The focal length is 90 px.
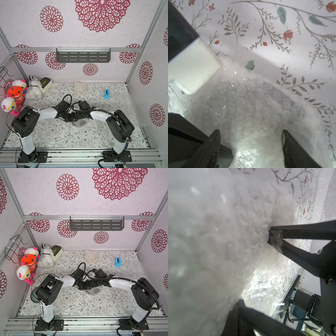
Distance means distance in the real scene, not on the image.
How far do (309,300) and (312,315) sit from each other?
4.6 centimetres

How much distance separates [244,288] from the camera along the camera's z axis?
0.113m

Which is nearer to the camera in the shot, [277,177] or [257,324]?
[257,324]

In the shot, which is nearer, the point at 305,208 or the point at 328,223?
the point at 328,223

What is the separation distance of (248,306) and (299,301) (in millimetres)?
321

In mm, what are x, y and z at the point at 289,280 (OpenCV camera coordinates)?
(125, 91, 331)

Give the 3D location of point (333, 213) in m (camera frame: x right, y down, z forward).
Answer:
(0.370, -0.164, 0.472)

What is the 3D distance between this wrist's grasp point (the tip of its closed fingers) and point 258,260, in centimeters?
4.9

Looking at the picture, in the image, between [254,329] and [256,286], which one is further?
[256,286]

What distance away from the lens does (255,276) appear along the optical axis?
126mm

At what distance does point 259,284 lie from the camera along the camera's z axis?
0.138m

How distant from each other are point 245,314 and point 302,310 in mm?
409

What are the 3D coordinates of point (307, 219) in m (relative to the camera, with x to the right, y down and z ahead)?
(0.173, -0.097, 0.315)

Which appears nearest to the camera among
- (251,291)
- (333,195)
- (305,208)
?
(251,291)

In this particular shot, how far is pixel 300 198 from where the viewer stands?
22.3cm

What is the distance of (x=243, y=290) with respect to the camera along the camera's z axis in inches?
4.42

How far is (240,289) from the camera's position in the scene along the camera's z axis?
0.106 metres

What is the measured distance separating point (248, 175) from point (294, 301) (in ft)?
1.393

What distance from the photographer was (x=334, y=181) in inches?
16.64

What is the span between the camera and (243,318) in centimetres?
6.8

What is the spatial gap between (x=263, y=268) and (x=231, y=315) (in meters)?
0.074

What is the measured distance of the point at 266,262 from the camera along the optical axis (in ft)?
0.441

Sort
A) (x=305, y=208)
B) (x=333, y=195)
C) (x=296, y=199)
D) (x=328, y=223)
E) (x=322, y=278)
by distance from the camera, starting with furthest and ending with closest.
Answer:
1. (x=333, y=195)
2. (x=305, y=208)
3. (x=296, y=199)
4. (x=322, y=278)
5. (x=328, y=223)

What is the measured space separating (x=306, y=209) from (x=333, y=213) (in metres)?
0.291

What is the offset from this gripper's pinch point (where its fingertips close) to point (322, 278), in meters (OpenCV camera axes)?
(0.084, -0.023, 0.013)

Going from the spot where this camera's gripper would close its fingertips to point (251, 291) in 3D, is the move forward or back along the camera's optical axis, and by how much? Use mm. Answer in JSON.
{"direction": "forward", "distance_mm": 34}
